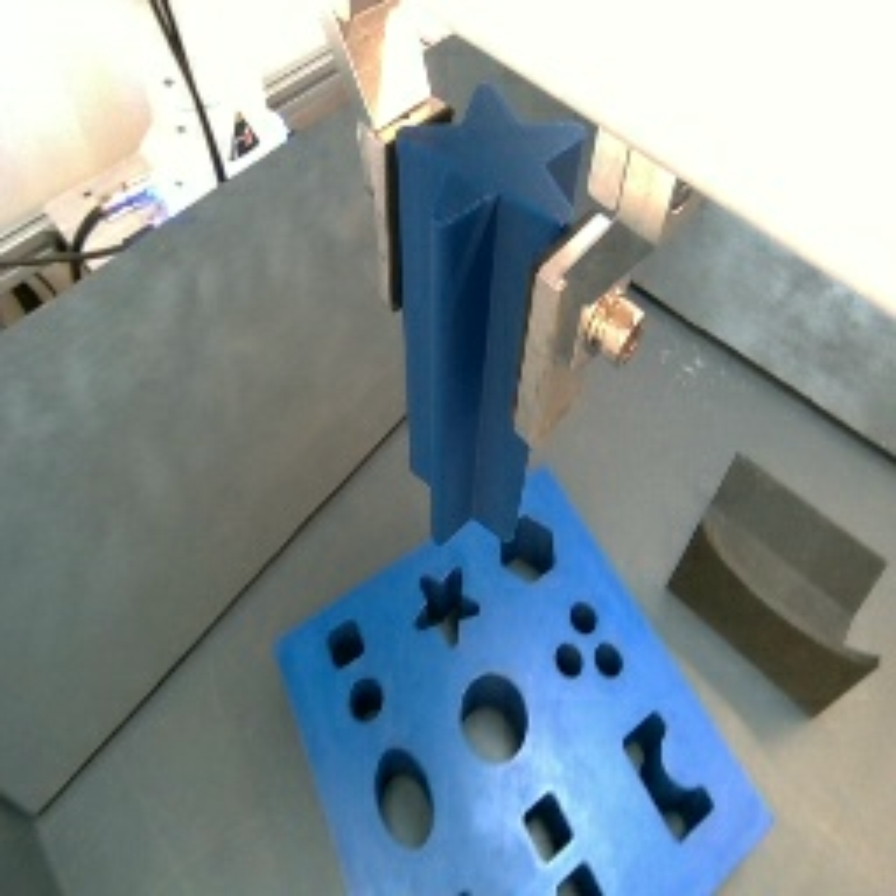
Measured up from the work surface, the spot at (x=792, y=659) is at 3cm.
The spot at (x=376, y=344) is 5cm above the work surface.
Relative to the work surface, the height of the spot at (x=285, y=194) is 14cm.
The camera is 40cm above the work surface.
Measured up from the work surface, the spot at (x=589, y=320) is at 33cm.
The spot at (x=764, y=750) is 0cm above the work surface.
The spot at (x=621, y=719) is 5cm above the work surface.
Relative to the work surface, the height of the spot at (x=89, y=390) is 13cm.
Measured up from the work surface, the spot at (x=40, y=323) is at 16cm.
